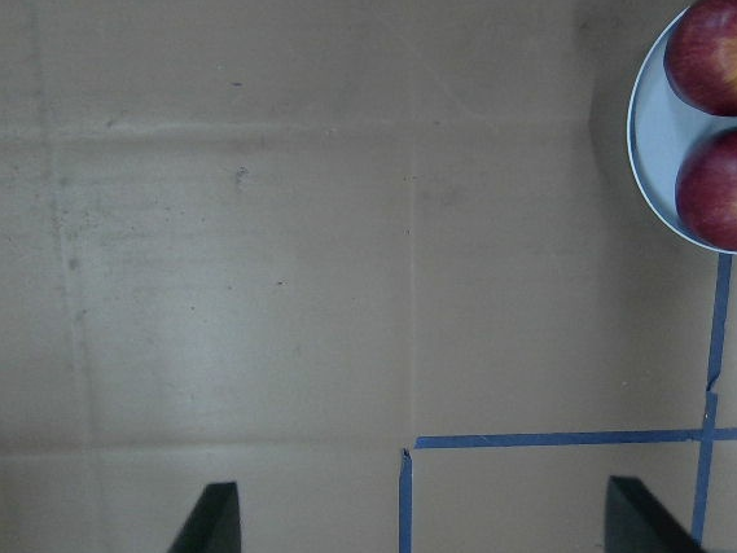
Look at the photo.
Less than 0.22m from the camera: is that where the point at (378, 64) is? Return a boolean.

False

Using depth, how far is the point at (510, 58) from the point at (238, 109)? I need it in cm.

~19.0cm.

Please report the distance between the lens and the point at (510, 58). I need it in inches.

~16.1in.

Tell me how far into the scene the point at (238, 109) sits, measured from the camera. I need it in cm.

~41.4cm.

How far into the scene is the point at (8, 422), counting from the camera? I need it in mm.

~456mm.

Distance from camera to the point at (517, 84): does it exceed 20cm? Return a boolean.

True

